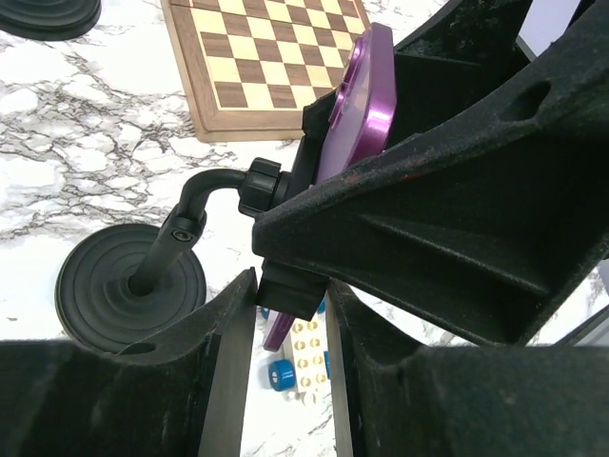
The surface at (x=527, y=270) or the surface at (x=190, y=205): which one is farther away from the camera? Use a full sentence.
Between the surface at (x=190, y=205) and the surface at (x=527, y=270), the one that lies farther from the camera is the surface at (x=190, y=205).
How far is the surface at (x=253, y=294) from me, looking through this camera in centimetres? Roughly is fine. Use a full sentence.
In camera coordinates, the surface at (x=253, y=294) has a depth of 13 centimetres.
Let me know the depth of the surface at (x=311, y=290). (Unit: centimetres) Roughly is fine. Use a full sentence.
The z-distance from the camera to the surface at (x=311, y=290) is 13 centimetres.
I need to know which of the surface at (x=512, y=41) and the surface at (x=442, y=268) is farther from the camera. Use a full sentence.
Of the surface at (x=512, y=41) and the surface at (x=442, y=268), the one with the larger depth is the surface at (x=512, y=41).
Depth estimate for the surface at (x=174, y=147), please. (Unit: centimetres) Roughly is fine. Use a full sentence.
The camera is separated from the surface at (x=174, y=147) by 37 centimetres.
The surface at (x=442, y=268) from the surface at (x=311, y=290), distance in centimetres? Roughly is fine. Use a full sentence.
The surface at (x=442, y=268) and the surface at (x=311, y=290) are 5 centimetres apart.
